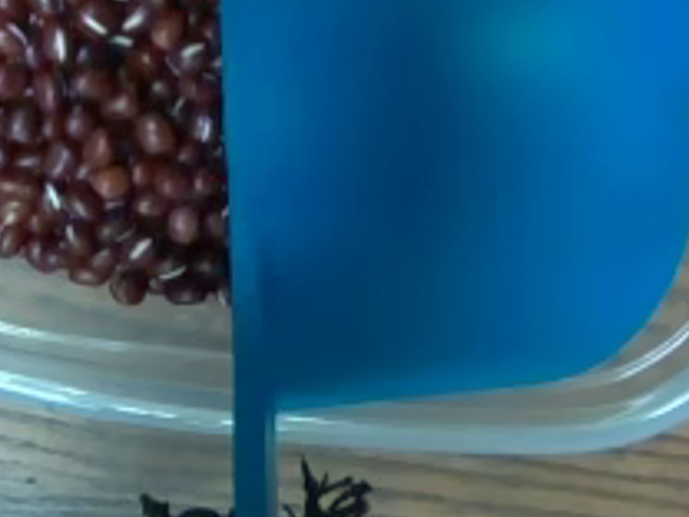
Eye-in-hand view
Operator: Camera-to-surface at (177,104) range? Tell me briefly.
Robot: 0.184 m or so.
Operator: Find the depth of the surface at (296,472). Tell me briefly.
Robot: 0.253 m, roughly.
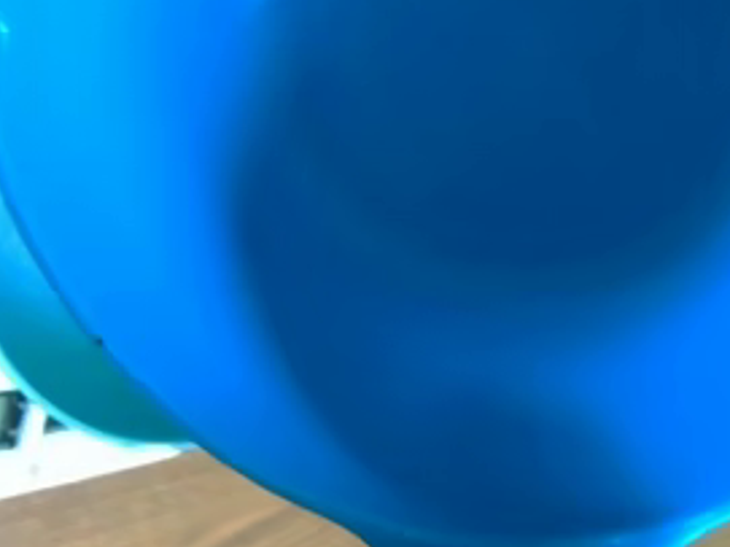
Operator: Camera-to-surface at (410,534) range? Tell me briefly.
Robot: 0.076 m or so.
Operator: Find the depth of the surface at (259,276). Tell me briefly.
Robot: 0.102 m, roughly.
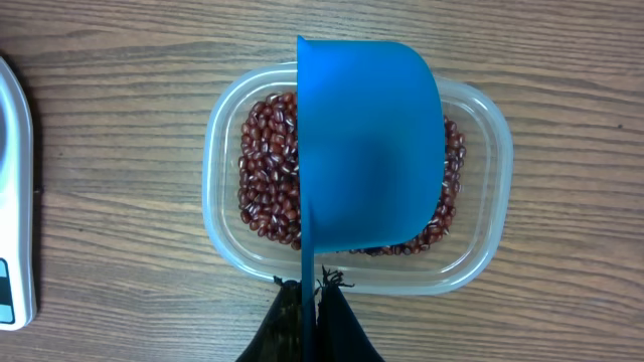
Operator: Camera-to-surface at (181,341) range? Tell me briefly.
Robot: 0.259 m or so.
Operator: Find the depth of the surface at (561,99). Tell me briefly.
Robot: 0.232 m, roughly.
